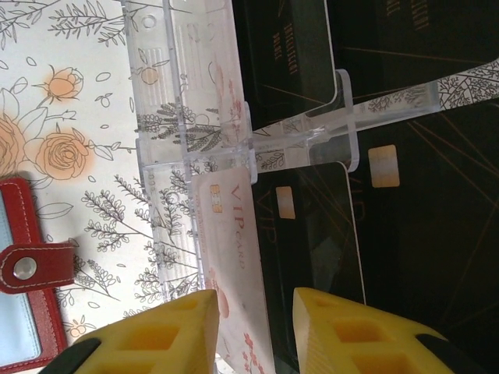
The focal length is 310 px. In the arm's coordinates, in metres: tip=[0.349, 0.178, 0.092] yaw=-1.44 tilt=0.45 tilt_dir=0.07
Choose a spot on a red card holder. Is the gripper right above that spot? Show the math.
Red card holder: at (52, 259)
Where the gripper would land: (249, 251)
Gap right in the picture ≈ -0.095 m
Gap up in the picture ≈ 0.003 m
Picture right, in the arm's axes = (cos(yaw), sin(yaw)) = (cos(-1.44), sin(-1.44)) = (0.130, -0.991)
Picture up, in the arm's axes = (-sin(yaw), cos(yaw)) = (0.991, 0.130)
Move = gap right × picture right + gap up × picture up = -0.095 × (0.130, -0.991) + 0.003 × (0.991, 0.130) = (-0.009, 0.095) m
Goal = tip + move = (0.349, 0.178) + (-0.009, 0.095) = (0.340, 0.273) m
Length of the move = √((-0.009)² + 0.095²) = 0.095 m
Lined up (within 0.02 m)? 0.095 ≥ 0.02, so no
